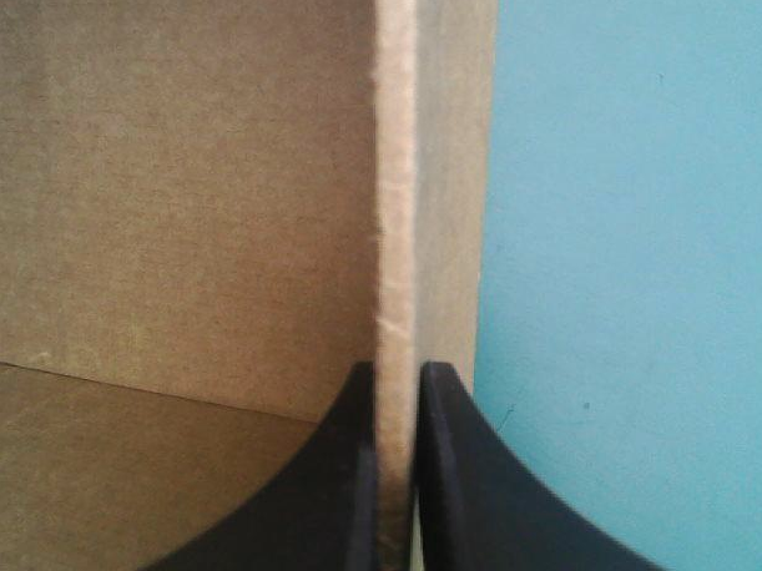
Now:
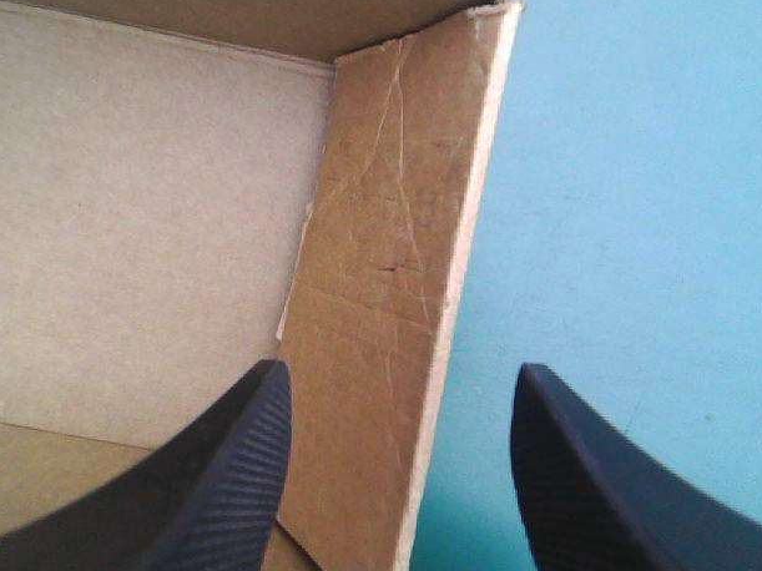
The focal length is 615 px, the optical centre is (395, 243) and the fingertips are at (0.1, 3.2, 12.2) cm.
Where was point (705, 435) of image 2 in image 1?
[583, 422]
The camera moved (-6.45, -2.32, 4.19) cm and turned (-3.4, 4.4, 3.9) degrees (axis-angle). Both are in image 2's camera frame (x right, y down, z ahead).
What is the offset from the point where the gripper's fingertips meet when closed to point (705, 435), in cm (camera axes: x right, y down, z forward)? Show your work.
Same point in image 1: (583, 422)
Lens distortion: small
Without the rotation = (583, 422) rotated by (3.4, -4.4, -3.9) degrees = (540, 369)
Shift in x = 540 - 705 = -165 px
Pixels from centre = 540 - 395 = 145 px
Depth = (focal length * move right - pixels from centre * move ahead) / shift = (615 * (-6.45) - 145 * 4.19) / (-165) = (-3966.75 - 607.55) / (-165) = -4574.3 / (-165) = 27.7 cm
Right of the camera ~ 13.8 cm
Down from the camera ~ 8.6 cm
From the fingertips = (right, down, depth) - fingertips = (13.8, 8.6, 27.7) - (0.1, 3.2, 12.2) = (13.7, 5.4, 15.5) cm
If I closed now, would that point be between the fingertips? no
